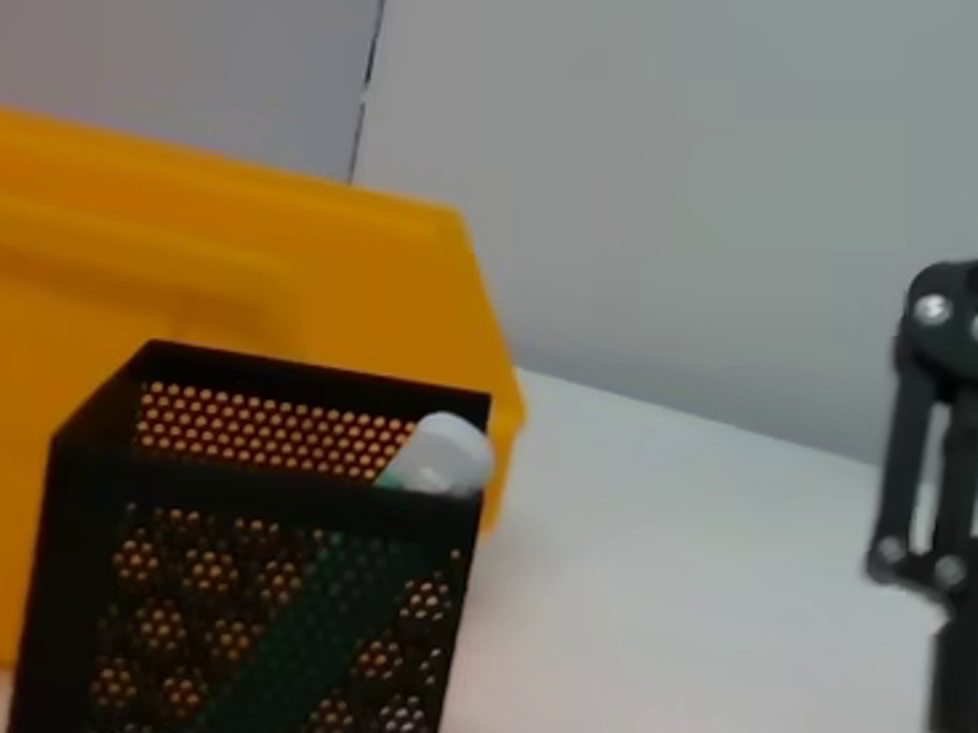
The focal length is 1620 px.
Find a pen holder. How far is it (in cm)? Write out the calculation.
Pixel: (233, 622)
Edge pixels: (27, 586), (454, 652)
Span in pixels = √((454 − 27)² + (652 − 586)²) = 432 px
True span ≈ 6.9 cm
Distance from the camera = focal length × true span / span in pixels = 1620 × 6.9 / 432 = 25.9 cm
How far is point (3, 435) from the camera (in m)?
0.403
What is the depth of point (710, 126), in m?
0.858
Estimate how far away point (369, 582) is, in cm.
27.2
